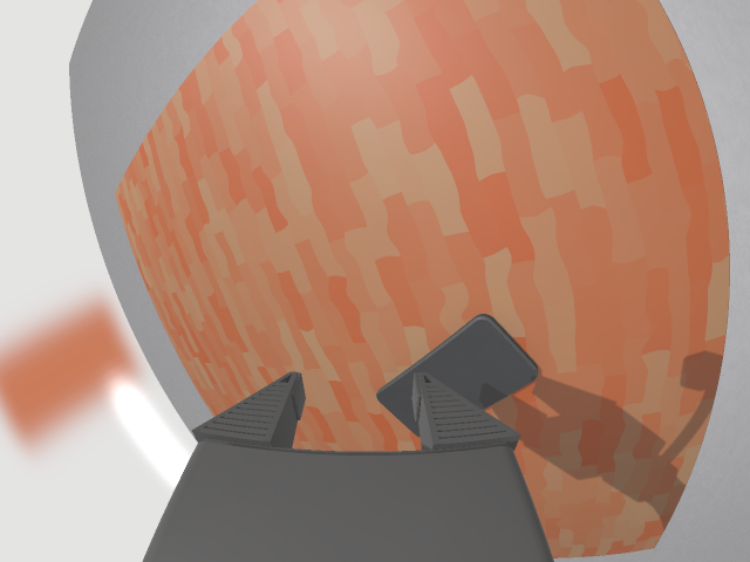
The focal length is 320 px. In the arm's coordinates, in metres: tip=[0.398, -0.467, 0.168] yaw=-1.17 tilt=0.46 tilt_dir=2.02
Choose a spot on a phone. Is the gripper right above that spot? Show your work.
Phone: at (465, 369)
Going straight down, the gripper lands at: (431, 294)
Offset right in the picture ≈ 0.039 m
Offset up in the picture ≈ -0.059 m
Picture right, in the arm's axes = (cos(yaw), sin(yaw)) = (cos(-1.17), sin(-1.17)) = (0.390, -0.921)
Picture up, in the arm's axes = (-sin(yaw), cos(yaw)) = (0.921, 0.390)
Move = offset right * picture right + offset up * picture up = 0.039 * (0.390, -0.921) + (-0.059) * (0.921, 0.390) = (-0.039, -0.059) m
New position = tip + move = (0.398, -0.467) + (-0.039, -0.059) = (0.359, -0.526) m
Distance to move = sqrt((-0.039)^2 + (-0.059)^2) = 0.071 m
Lined up (within 0.02 m)? 0.071 >= 0.02, so no
